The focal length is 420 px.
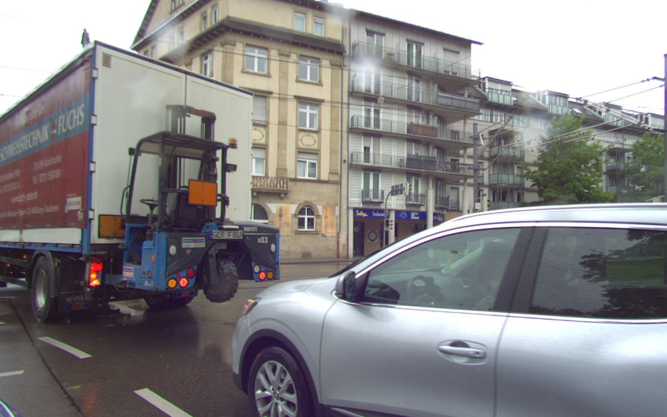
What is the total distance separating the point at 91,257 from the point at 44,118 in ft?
7.87

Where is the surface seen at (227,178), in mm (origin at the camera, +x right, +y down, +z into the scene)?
(-1736, -482, 6974)

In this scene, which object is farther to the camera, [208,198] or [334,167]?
[334,167]

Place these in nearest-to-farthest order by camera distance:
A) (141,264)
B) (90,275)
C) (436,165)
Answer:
(141,264), (90,275), (436,165)

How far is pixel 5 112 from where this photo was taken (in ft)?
28.9

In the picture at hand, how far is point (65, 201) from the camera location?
6.12 m

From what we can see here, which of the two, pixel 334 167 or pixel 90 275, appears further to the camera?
pixel 334 167

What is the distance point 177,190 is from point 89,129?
5.39ft

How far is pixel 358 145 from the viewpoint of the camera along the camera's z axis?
32818 mm

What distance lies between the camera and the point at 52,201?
6.50 metres

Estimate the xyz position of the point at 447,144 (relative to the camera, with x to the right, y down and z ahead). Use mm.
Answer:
(9985, -5422, 36175)

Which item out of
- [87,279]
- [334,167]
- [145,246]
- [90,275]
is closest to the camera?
[145,246]

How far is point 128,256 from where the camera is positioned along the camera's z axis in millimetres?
5509

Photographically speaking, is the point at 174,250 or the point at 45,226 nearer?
the point at 174,250

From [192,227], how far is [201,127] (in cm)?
210

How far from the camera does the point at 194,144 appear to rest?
565cm

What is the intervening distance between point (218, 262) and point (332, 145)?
26891mm

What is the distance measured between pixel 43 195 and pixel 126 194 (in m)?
2.05

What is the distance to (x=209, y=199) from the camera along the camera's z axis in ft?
17.0

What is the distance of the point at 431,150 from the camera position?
35.6 meters

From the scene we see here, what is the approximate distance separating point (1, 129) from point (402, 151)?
28.4 metres

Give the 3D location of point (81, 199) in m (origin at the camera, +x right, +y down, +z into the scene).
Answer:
(-3.34, -0.11, 5.69)

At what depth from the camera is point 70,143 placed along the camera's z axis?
19.9 ft
